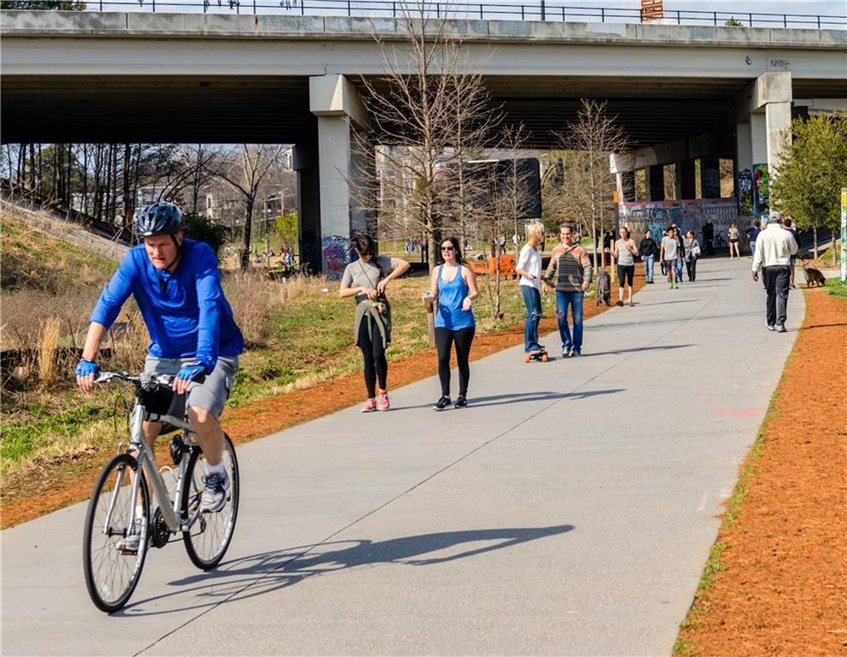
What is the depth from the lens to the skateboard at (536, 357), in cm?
1603.1
